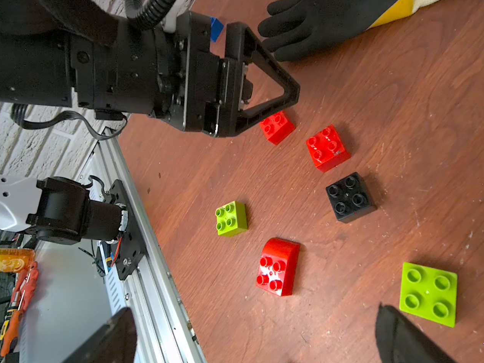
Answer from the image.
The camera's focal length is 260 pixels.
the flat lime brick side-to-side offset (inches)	5 right
